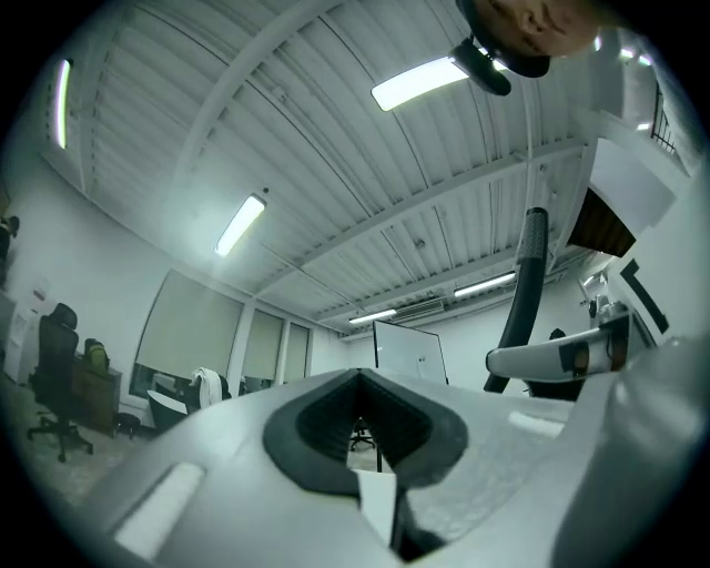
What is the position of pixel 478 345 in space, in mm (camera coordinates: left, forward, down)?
(-2556, 2937, 1305)

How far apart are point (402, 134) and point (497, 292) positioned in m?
3.496

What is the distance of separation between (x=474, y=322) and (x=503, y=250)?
172.0 centimetres

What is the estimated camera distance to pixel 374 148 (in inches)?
47.14

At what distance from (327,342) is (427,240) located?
3373mm

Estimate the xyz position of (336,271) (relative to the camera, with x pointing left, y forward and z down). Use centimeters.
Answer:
(31.8, 267.0, -19.6)

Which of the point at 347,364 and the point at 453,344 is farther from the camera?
the point at 347,364

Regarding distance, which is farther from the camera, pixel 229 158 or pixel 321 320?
pixel 321 320

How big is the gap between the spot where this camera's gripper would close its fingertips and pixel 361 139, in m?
1.612

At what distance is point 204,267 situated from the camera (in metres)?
2.314

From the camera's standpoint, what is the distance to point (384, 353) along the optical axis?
4.281 ft

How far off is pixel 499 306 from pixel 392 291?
8.011 ft

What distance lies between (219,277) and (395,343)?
119.93 inches

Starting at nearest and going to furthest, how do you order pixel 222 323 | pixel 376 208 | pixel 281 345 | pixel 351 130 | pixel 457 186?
pixel 351 130 → pixel 457 186 → pixel 376 208 → pixel 222 323 → pixel 281 345

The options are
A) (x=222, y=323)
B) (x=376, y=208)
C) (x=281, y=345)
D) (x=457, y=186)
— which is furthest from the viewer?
(x=281, y=345)

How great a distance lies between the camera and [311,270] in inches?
103.03

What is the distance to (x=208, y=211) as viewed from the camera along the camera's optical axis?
152.1 centimetres

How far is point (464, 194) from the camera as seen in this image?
151.5cm

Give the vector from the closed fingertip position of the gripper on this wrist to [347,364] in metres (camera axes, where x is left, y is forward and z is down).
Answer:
(0.244, 4.165, 2.148)

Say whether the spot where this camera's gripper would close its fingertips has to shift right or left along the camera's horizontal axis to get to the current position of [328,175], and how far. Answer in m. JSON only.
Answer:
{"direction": "left", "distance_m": 0.264}

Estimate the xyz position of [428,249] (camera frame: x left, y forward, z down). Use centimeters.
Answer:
(-102.8, 225.1, -49.0)

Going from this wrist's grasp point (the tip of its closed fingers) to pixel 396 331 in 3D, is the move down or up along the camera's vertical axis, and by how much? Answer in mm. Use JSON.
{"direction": "down", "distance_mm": 392}

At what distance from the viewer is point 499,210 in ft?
5.268

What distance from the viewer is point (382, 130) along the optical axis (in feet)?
3.501

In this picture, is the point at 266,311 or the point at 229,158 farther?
the point at 266,311

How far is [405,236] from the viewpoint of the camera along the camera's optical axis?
6.799 ft

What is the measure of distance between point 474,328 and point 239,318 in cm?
471.3
